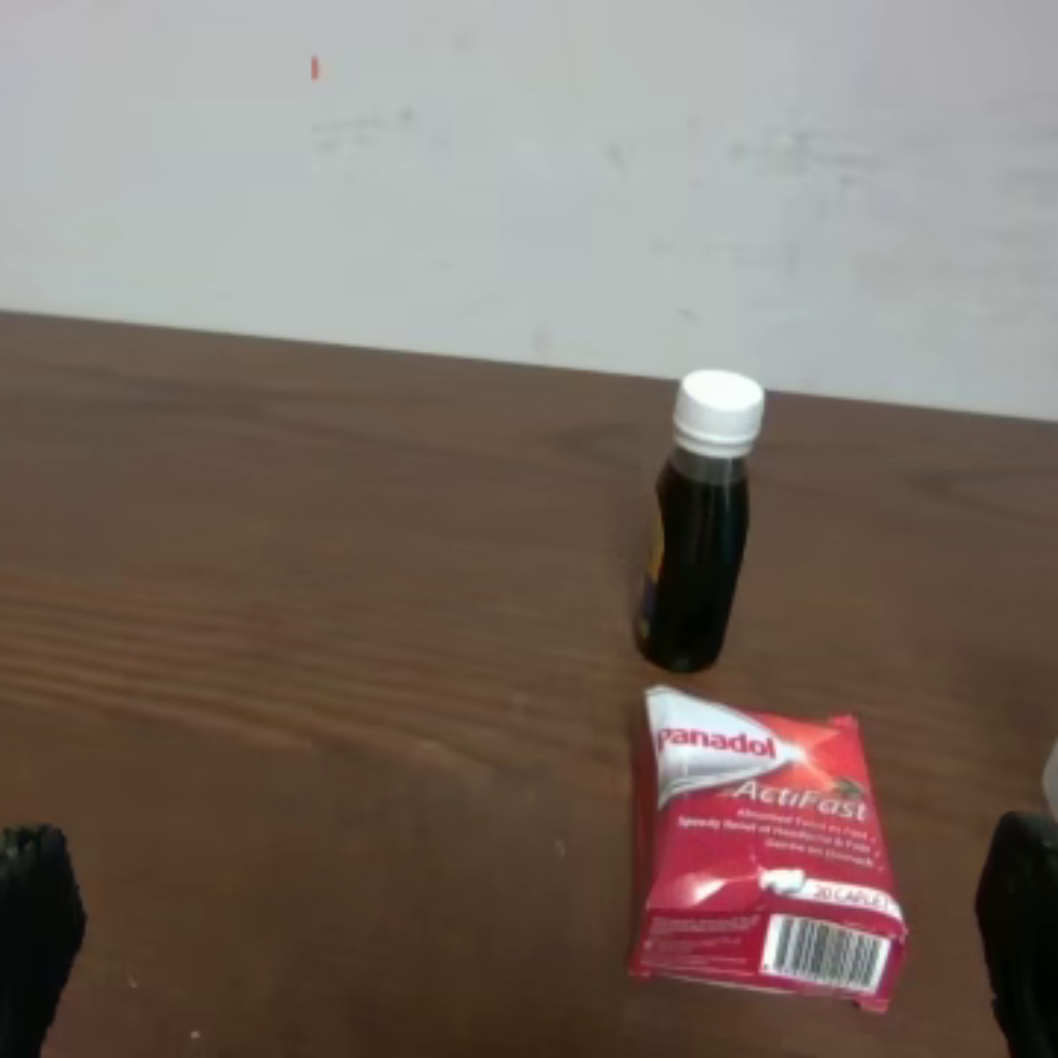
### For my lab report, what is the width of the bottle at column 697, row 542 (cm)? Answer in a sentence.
The real width of the bottle at column 697, row 542 is roughly 3.0 cm.

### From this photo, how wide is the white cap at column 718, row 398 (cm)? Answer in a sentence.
A grasp on the white cap at column 718, row 398 requires a jaw opening of about 2.7 cm.

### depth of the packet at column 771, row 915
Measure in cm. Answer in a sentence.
From the lens, the packet at column 771, row 915 is about 24.9 cm away.

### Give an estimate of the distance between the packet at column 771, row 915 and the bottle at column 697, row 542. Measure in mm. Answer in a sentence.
The packet at column 771, row 915 and the bottle at column 697, row 542 sit about 132 mm from each other.

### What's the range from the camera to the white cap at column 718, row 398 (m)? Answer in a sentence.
The camera sees the white cap at column 718, row 398 at a depth of 0.319 m.

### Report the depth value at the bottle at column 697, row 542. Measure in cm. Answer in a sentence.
From the lens, the bottle at column 697, row 542 is about 33.9 cm away.

